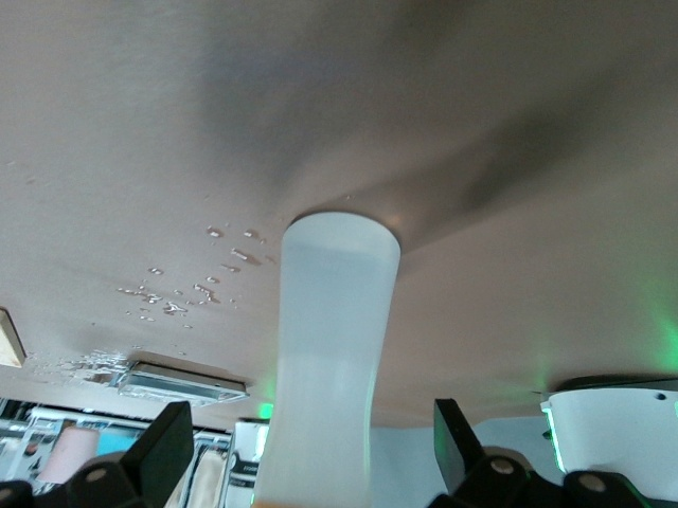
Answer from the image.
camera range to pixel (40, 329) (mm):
531
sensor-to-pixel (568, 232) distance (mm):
218
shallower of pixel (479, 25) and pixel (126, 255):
pixel (479, 25)
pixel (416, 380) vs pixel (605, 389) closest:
pixel (605, 389)
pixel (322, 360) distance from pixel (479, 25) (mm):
146
